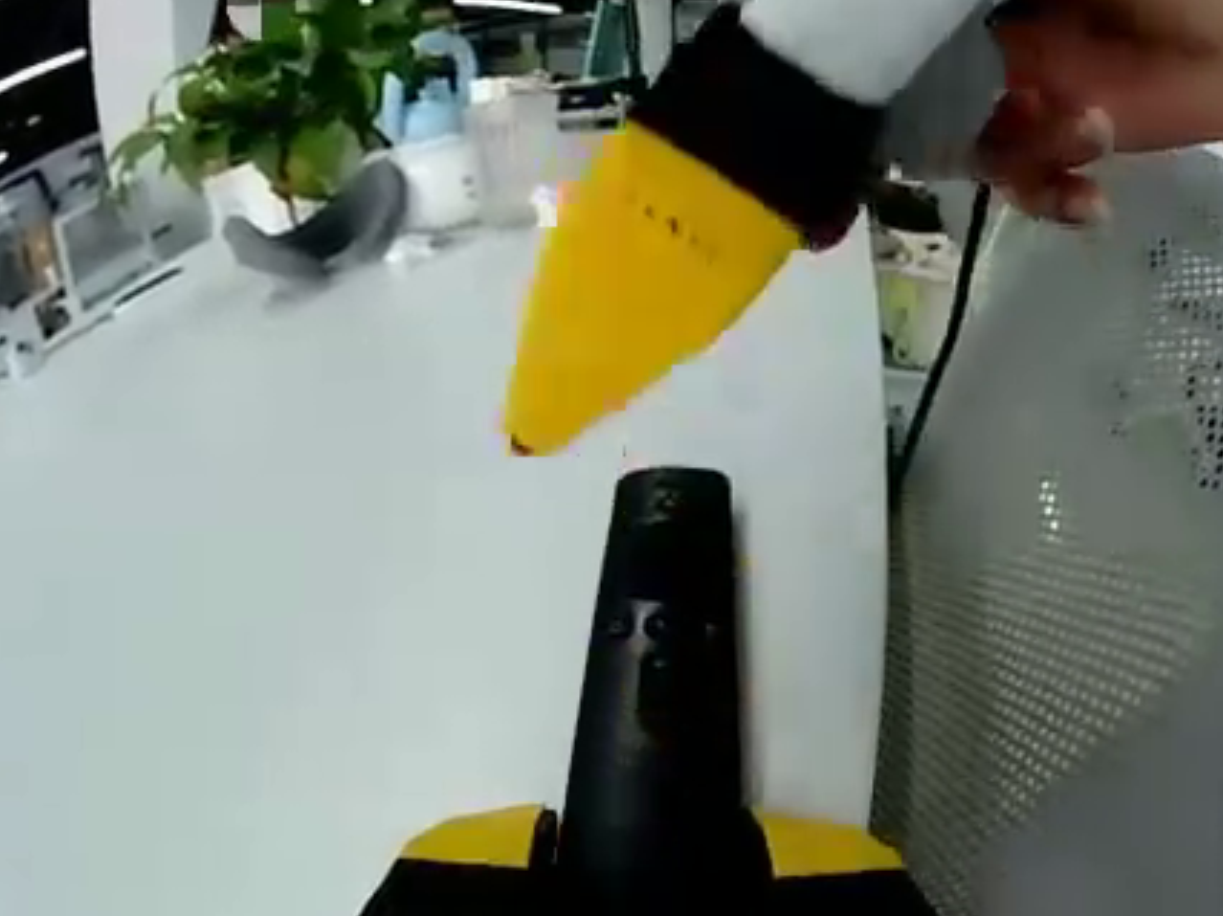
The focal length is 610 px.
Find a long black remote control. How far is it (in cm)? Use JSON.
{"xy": [655, 837], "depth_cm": 9.9}
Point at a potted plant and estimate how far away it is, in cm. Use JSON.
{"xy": [271, 110], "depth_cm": 37.5}
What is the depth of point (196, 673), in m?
0.153
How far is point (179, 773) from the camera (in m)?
0.125
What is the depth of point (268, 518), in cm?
21.0
